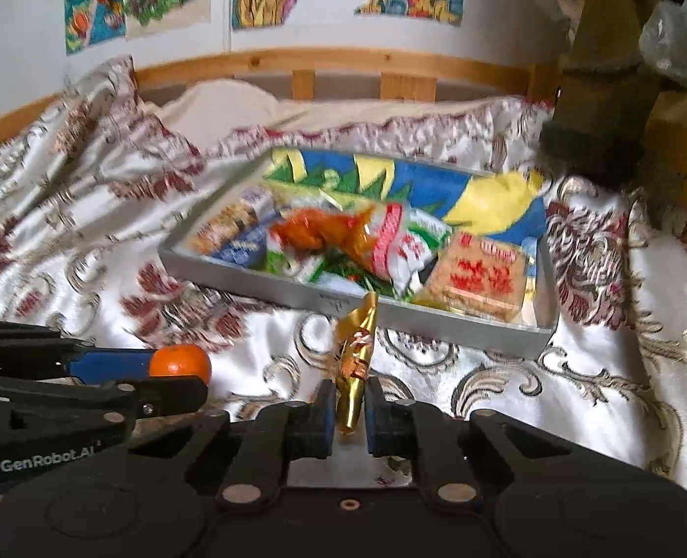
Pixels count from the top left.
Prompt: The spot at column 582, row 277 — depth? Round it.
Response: 30 cm

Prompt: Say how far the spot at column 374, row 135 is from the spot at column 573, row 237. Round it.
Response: 40 cm

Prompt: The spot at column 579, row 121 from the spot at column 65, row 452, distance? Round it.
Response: 52 cm

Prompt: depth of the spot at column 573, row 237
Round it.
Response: 34 cm

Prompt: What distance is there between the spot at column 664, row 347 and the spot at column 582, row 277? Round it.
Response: 13 cm

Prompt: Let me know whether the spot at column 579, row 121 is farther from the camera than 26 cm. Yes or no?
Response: yes

